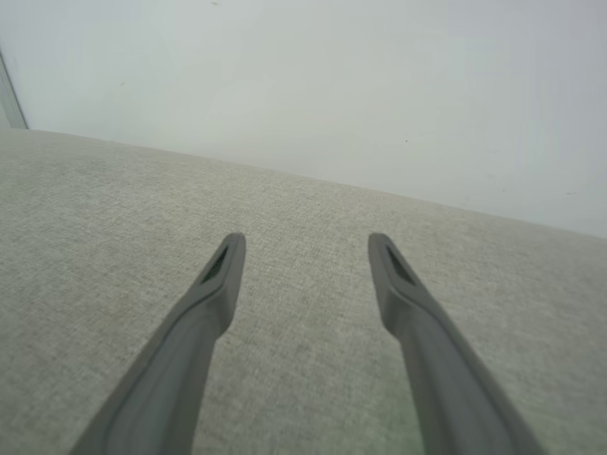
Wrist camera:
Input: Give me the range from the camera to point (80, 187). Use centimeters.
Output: Point (80, 187) sits about 22.8 centimeters away.
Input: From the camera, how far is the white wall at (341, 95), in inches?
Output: The white wall at (341, 95) sits about 16.0 inches away.
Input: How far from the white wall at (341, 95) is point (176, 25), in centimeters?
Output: Estimated: 27.4 centimeters.
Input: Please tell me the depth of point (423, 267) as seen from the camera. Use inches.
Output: I'd estimate 6.5 inches.
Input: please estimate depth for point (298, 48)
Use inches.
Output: Around 15.8 inches.
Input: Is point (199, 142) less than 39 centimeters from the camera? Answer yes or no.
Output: No
